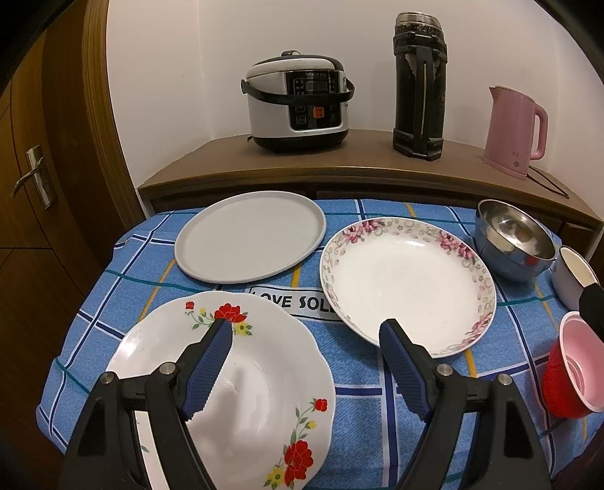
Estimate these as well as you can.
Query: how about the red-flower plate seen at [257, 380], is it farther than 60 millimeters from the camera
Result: Yes.
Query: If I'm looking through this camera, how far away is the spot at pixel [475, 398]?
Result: 5.4 centimeters.
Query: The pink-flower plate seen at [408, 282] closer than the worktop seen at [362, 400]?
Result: No.
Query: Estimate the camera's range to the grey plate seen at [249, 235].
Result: 29.1 centimeters.
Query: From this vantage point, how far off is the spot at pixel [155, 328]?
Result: 16.1 centimeters.
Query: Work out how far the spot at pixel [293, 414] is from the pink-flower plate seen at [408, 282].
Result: 16.1 centimeters.
